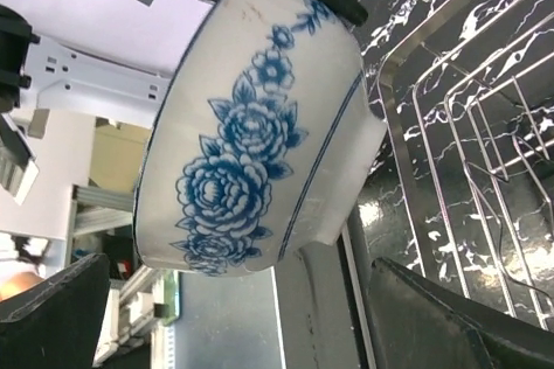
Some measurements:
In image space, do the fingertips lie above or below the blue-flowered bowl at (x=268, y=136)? below
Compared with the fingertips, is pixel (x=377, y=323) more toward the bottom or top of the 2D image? bottom
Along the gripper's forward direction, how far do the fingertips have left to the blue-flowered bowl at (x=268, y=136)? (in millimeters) 11 millimeters
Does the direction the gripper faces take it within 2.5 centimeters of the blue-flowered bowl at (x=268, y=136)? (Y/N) N
